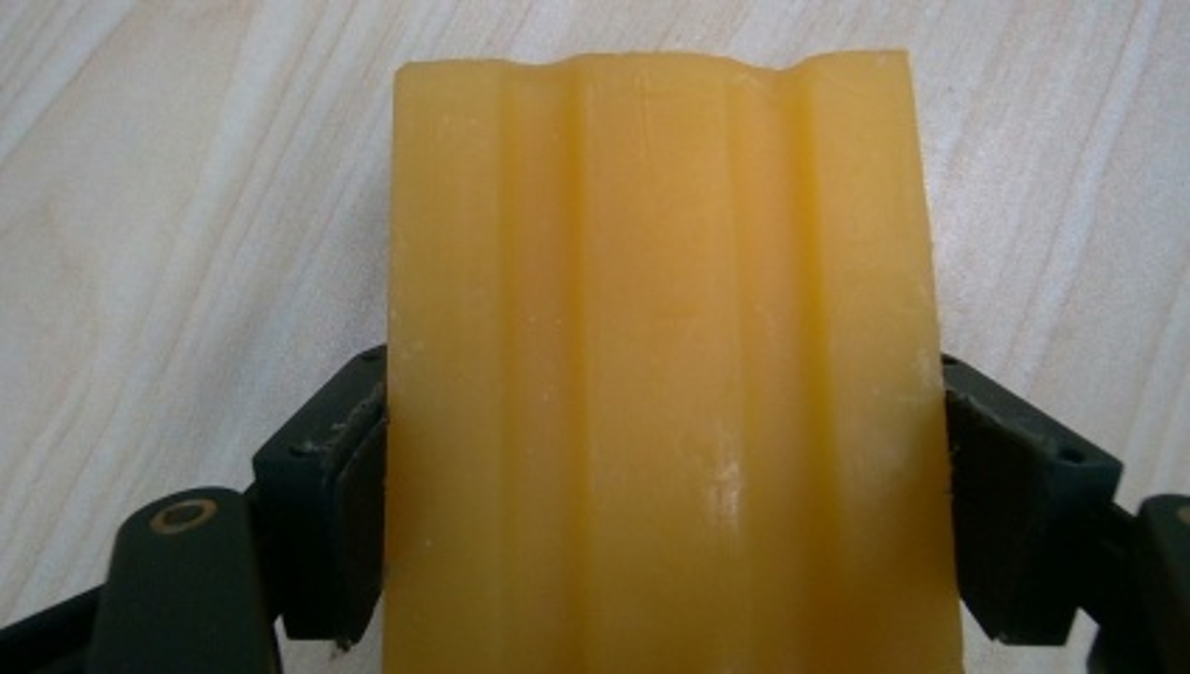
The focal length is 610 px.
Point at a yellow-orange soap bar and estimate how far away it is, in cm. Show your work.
Pixel: (660, 380)
Opposite edges: (388, 362), (938, 362)
Size in the image = 938 − 388 = 550 px
Real size ≈ 6.3 cm
Distance = focal length × real size ÷ size in the image = 610 × 6.3 ÷ 550 = 7.0 cm
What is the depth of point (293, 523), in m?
0.064
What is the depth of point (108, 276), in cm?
11.0
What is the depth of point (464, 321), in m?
0.069
